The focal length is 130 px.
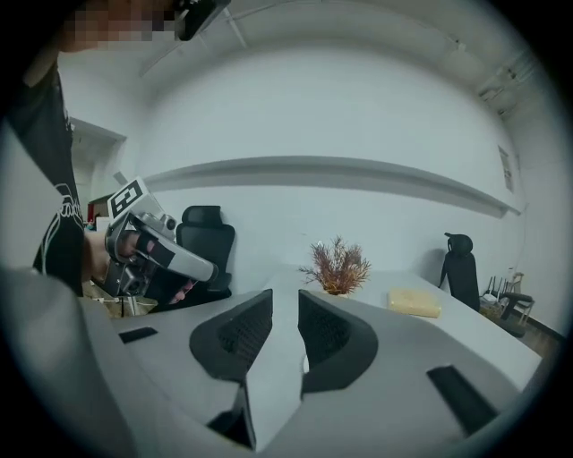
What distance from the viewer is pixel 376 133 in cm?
68.0

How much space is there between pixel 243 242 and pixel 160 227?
88.8cm

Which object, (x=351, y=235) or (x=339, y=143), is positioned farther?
(x=351, y=235)

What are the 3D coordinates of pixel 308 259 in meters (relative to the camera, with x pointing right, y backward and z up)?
(0.155, -0.948, -0.243)

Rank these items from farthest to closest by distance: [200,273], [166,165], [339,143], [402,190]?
1. [166,165]
2. [402,190]
3. [339,143]
4. [200,273]

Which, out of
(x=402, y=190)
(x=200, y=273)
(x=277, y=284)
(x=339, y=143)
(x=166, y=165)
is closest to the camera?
(x=200, y=273)

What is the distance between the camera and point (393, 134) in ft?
2.16

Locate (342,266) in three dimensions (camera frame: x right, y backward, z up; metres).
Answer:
(0.177, -0.404, -0.128)

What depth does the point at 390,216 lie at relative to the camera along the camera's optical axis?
83.1 cm

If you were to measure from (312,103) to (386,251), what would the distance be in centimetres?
117.7

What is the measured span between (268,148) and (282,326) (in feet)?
3.06

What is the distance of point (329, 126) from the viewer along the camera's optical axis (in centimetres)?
73.0

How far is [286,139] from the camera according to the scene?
0.78 m

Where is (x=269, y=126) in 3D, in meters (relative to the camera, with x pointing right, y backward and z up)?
(-0.115, -0.795, 0.678)

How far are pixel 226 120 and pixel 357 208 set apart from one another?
1.20 metres

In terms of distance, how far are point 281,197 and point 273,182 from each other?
0.410 ft

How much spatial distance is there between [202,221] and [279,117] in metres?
0.95

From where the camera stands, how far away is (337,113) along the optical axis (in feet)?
2.34

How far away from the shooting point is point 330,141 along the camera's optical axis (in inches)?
28.98

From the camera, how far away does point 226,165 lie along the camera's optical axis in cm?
96.5

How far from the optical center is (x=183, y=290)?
156 mm

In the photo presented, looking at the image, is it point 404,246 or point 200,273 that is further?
point 404,246
